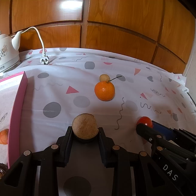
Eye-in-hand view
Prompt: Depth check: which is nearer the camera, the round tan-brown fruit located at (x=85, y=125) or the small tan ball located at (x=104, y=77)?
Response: The round tan-brown fruit.

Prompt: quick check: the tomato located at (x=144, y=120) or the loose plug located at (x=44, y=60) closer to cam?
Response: The tomato.

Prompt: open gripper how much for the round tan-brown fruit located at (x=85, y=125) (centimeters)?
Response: 2.9 cm.

